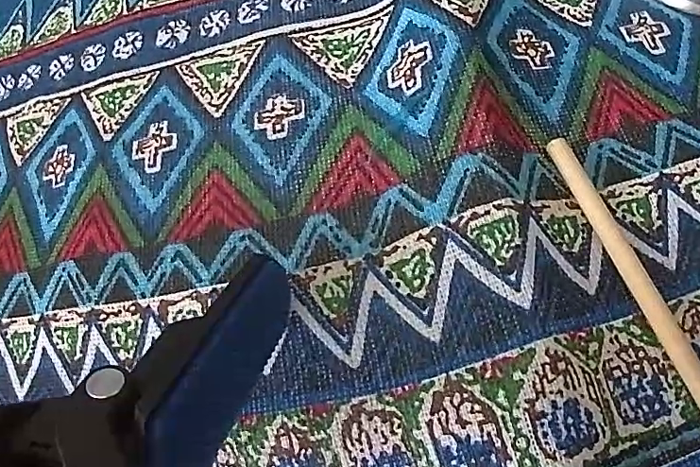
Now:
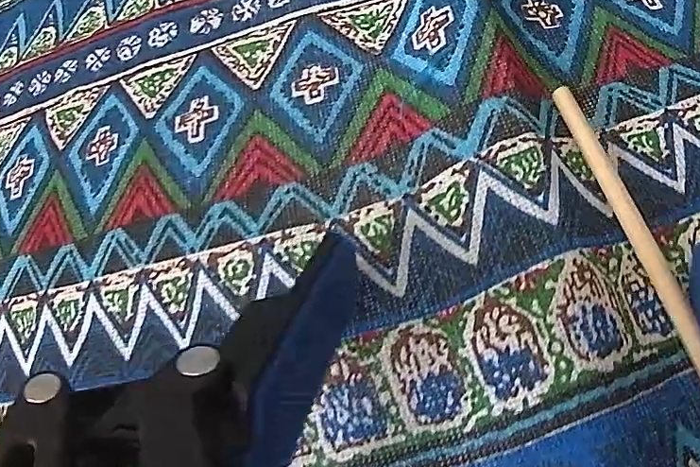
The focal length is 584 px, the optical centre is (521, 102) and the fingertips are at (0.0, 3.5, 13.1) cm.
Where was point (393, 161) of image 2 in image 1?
[356, 215]
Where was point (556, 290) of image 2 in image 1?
[524, 382]
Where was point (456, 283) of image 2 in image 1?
[415, 359]
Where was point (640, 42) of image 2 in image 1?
[637, 91]
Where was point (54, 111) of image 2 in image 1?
[15, 120]
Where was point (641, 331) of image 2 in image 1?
[623, 421]
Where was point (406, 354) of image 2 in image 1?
[358, 432]
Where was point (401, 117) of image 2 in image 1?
[368, 165]
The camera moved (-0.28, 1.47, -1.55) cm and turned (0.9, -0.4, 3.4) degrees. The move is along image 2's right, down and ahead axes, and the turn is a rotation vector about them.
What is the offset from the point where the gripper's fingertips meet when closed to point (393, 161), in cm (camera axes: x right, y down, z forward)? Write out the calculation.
Match in image 1: (356, 215)
Lens distortion: small
With the camera's turn undone = (356, 215) rotated by (-0.9, 0.4, -3.4) degrees = (367, 234)
Parallax in y = 234 - 161 = 73 px
Pixels from centre = 234 - 102 = 132 px
Depth = (focal length * move down - pixels from centre * move ahead) / parallax = (584 * 1.47 - 132 * (-1.55)) / 73 = (858.48 - (-204.6)) / 73 = 1063.08 / 73 = 14.6 cm
Right of the camera = (x - centre x) * depth / focal length = (393 - 521) * 14.6 / 584 = -3.2 cm
Down from the camera = (y - centre y) * depth / focal length = (161 - 102) * 14.6 / 584 = 1.5 cm
From the fingertips = (right, down, depth) - fingertips = (-3.2, 1.5, 14.6) - (0.0, 3.5, 13.1) = (-3.2, -2.0, 1.5) cm
Between the fingers? no
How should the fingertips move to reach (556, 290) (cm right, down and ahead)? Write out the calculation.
Match in image 1: (524, 382)
Lens distortion: too large to triangulate
Depth by eye ~ 12.0 cm
Right of the camera = (x - centre x) * depth / focal length = (556 - 521) * 12.0 / 584 = 0.7 cm
Down from the camera = (y - centre y) * depth / focal length = (290 - 102) * 12.0 / 584 = 3.9 cm
From the fingertips = (right, down, depth) - fingertips = (0.7, 3.9, 12.0) - (0.0, 3.5, 13.1) = (0.7, 0.4, -1.1) cm
Between the fingers? yes
